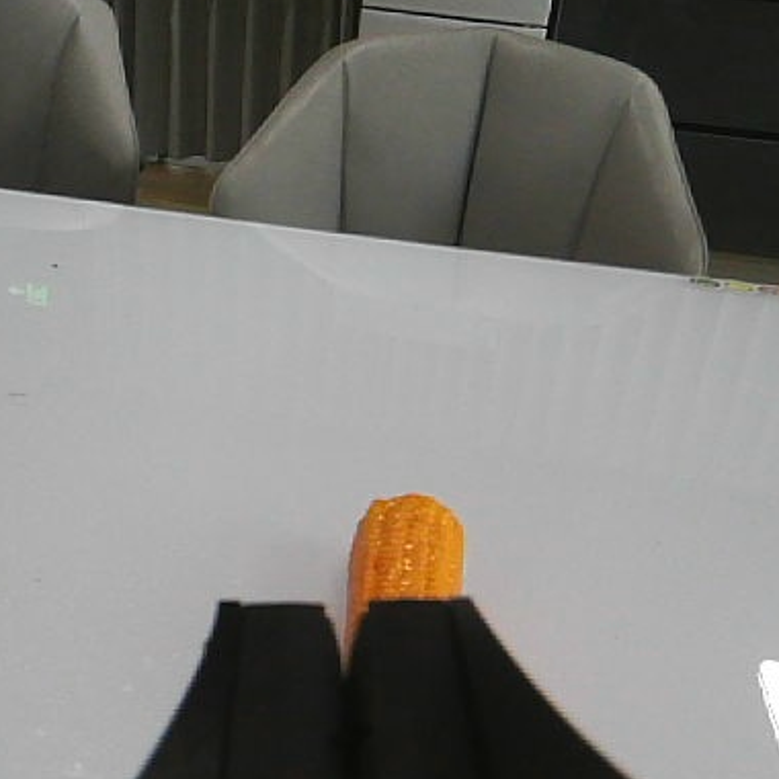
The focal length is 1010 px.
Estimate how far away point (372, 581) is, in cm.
37.1
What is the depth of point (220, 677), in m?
0.100
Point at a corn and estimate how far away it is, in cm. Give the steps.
Location: (406, 554)
Edges: (349, 569), (461, 574)
Size in the image = sqrt((461 - 349)^2 + (574 - 569)^2) = 112 px
Actual size ≈ 4.3 cm
Depth = focal length * actual size / size in the image = 1010 * 4.3 / 112 = 38.8 cm
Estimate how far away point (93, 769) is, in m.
0.330
